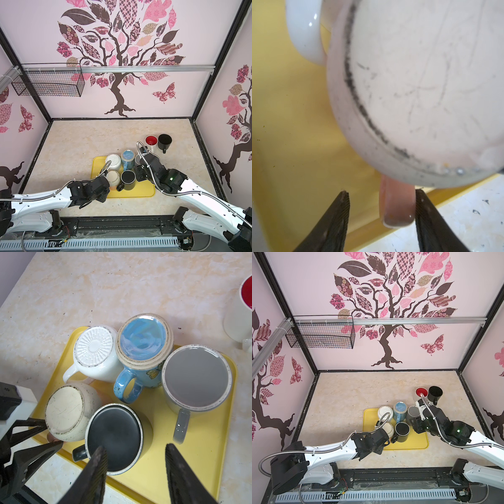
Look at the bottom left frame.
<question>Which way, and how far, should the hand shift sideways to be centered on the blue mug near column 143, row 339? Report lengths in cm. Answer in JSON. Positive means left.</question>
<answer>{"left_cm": -1.4}</answer>
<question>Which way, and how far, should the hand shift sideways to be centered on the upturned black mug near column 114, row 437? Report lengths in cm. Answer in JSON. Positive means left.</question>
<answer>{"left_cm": 2.5}</answer>
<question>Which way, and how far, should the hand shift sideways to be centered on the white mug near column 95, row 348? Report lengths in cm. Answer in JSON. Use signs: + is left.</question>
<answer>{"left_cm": 6.6}</answer>
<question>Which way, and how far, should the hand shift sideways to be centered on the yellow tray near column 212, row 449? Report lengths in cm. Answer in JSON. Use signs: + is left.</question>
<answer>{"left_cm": -12.7}</answer>
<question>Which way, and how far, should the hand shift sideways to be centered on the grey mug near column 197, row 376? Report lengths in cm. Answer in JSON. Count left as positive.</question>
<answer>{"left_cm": -7.3}</answer>
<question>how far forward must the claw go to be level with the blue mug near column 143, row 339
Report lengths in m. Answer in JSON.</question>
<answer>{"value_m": 0.131}</answer>
